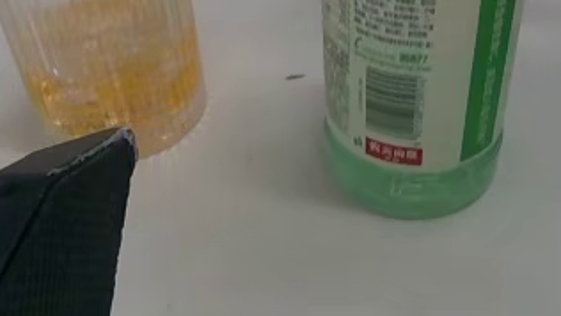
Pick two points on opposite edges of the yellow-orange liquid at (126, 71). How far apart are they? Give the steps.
True size ~ 6.1 cm
Opposite edges: (33, 98), (197, 52)
Apparent size = sqrt((197 - 33)**2 + (98 - 52)**2) = 170 px
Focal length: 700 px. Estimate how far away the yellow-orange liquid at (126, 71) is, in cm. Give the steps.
Depth = focal length * true size / apparent size = 700 * 6.1 / 170 = 25.1 cm
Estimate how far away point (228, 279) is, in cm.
22.2
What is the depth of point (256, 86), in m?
0.296
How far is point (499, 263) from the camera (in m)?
0.219
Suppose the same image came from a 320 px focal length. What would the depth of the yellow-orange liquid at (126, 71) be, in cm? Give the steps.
Depth = focal length * true size / apparent size = 320 * 6.1 / 170 = 11.5 cm
